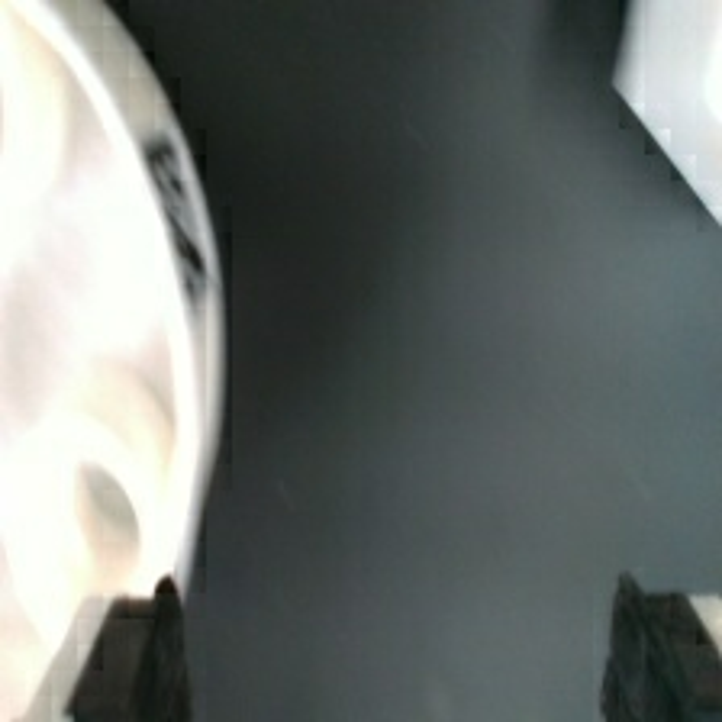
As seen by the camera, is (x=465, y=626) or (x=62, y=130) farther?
(x=465, y=626)

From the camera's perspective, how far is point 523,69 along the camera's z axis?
0.13 metres

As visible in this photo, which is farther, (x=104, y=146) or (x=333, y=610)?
(x=333, y=610)

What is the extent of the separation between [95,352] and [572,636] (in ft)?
0.48

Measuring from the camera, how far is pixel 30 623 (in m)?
0.15

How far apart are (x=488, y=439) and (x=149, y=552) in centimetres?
9.8

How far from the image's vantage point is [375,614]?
153 mm

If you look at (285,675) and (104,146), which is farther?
(285,675)

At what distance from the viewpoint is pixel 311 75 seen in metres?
0.13

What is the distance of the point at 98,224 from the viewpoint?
0.13 metres

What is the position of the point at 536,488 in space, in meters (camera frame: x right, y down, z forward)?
(0.049, 0.021, 0.146)

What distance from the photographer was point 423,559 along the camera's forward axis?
0.15 metres

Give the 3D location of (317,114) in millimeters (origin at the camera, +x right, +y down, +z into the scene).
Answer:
(-12, -35, 130)

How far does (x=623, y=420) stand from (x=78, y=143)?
0.15 m

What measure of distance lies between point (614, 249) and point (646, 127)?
19mm

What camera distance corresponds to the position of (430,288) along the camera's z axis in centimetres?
13.6

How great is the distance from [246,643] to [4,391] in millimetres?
77

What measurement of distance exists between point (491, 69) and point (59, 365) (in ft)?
0.40

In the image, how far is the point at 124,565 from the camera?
0.15 metres

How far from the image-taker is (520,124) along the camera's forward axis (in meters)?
0.13

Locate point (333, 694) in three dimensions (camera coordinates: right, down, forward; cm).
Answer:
(-1.0, 5.9, 15.8)
